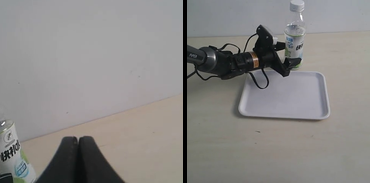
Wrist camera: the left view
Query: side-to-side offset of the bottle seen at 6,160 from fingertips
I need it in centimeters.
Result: 12.0 to the left
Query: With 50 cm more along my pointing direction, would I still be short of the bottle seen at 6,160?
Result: No
